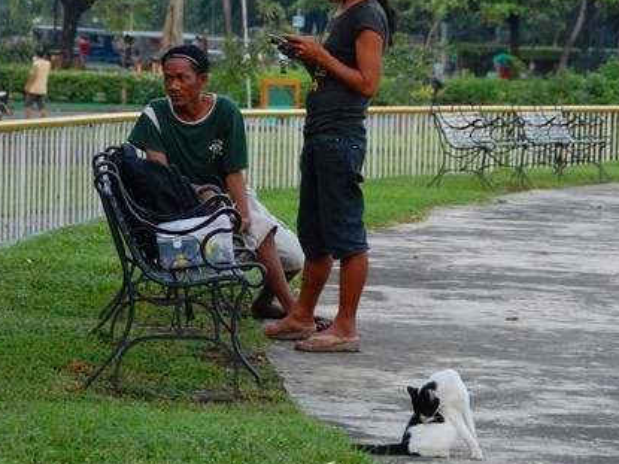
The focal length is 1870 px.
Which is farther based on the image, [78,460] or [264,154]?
[264,154]

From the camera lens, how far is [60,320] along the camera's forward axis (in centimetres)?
975

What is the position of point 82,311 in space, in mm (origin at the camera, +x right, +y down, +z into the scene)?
(-1226, 427, 10118)

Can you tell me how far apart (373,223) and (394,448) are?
31.3ft

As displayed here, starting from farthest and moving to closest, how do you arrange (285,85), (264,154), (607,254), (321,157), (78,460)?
1. (285,85)
2. (264,154)
3. (607,254)
4. (321,157)
5. (78,460)

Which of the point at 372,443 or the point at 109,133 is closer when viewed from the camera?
the point at 372,443

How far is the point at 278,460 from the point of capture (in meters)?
6.39

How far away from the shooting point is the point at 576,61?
63.0m

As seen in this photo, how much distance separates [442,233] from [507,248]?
1118mm

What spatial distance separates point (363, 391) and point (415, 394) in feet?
4.62

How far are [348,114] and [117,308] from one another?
148 centimetres

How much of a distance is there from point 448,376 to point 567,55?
50.7 m

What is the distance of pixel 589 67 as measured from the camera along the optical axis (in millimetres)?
61516

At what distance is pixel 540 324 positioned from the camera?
10601mm

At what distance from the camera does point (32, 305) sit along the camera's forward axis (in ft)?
33.7

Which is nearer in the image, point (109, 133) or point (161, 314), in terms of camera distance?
point (161, 314)

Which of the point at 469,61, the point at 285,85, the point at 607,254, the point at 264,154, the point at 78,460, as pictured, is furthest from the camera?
the point at 469,61

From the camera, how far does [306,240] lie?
30.9 ft

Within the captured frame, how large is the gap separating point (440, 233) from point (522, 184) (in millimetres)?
6098

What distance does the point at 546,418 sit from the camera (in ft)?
25.3

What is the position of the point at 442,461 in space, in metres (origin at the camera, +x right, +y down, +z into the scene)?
(0.48, 0.83, 6.71)

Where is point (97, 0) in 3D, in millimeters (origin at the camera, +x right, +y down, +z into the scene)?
(-7621, -8320, 67186)

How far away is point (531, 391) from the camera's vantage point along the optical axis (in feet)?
27.5
